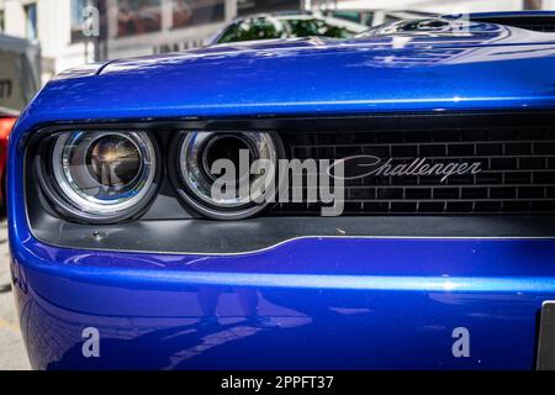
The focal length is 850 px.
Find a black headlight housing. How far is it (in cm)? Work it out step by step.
Pixel: (99, 173)
Endpoints: (35, 170), (160, 174)
Span in pixels = sqrt((160 - 35)^2 + (174 - 170)^2) = 125 px
Real span ≈ 19.4 cm
Depth = focal length * real span / span in pixels = 850 * 19.4 / 125 = 131.9 cm
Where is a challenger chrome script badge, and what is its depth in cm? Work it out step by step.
Pixel: (401, 168)
Endpoints: (329, 167), (481, 169)
Span in pixels = sqrt((481 - 329)^2 + (169 - 167)^2) = 152 px
Real span ≈ 23.0 cm
Depth = focal length * real span / span in pixels = 850 * 23.0 / 152 = 128.6 cm
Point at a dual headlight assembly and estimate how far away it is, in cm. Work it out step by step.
Pixel: (143, 168)
Endpoints: (40, 175), (276, 161)
Span in pixels = sqrt((276 - 40)^2 + (175 - 161)^2) = 236 px
Real span ≈ 36.6 cm
Depth = focal length * real span / span in pixels = 850 * 36.6 / 236 = 131.8 cm
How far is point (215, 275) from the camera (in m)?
1.147
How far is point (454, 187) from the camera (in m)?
1.286
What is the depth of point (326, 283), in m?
1.126
